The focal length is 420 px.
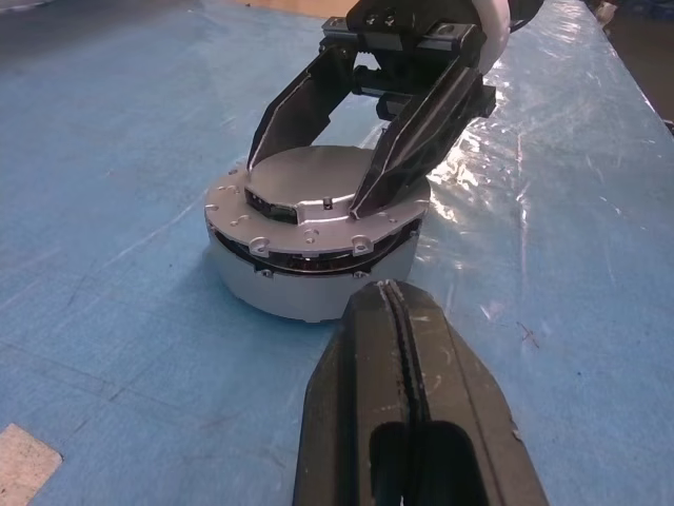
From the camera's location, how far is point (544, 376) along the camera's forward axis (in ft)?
0.521

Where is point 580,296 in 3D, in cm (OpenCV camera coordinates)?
(11.6, 2.0, 19.2)

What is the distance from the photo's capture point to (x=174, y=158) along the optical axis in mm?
264

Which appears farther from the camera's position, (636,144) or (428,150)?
(636,144)

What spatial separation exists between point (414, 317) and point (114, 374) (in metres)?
0.126

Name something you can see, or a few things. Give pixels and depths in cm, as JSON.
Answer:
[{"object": "motor housing", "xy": [276, 288], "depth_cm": 15.1}]

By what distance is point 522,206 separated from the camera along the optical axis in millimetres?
246

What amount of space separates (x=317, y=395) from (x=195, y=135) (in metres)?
0.263

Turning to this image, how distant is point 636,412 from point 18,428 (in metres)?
0.217

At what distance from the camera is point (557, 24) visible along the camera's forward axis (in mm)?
609

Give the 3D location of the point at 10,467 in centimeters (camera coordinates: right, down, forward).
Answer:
(-10.1, 6.6, 12.7)

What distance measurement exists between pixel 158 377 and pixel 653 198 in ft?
0.996

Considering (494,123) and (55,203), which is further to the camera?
(494,123)

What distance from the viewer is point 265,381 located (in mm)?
153

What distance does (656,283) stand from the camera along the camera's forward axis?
0.202 meters

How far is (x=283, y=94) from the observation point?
0.184m

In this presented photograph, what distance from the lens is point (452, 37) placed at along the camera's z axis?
154 mm

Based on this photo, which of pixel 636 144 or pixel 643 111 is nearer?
pixel 636 144
